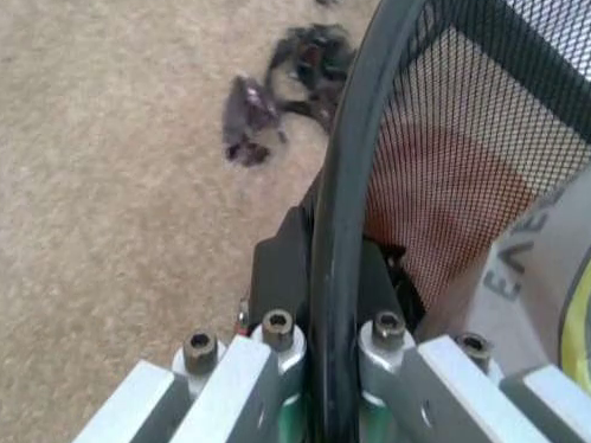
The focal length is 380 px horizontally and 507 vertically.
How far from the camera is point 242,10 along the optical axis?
365 millimetres

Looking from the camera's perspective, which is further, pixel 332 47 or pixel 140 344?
pixel 332 47

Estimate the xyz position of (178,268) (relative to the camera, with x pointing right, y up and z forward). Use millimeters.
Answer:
(-94, -28, 304)

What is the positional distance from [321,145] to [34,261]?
0.809ft

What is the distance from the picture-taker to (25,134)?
280mm

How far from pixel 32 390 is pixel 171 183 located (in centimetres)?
15.0

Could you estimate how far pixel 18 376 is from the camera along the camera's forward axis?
0.830ft

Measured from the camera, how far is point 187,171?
1.053 ft

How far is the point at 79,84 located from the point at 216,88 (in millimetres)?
111

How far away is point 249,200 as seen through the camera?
0.334m

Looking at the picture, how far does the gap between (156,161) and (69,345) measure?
124 mm

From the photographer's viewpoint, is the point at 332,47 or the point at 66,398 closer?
the point at 66,398

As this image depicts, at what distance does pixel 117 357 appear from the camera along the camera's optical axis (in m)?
0.277

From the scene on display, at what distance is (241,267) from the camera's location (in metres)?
0.321

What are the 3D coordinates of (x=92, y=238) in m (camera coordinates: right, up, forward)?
(-0.155, -0.010, 0.285)

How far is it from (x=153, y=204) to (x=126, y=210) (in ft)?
0.069

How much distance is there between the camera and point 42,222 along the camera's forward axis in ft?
0.901

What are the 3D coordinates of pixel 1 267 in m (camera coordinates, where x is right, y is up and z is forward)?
(-0.209, -0.024, 0.260)

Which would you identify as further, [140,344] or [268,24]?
[268,24]

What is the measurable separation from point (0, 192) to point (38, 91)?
65 millimetres

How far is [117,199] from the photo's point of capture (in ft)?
0.974
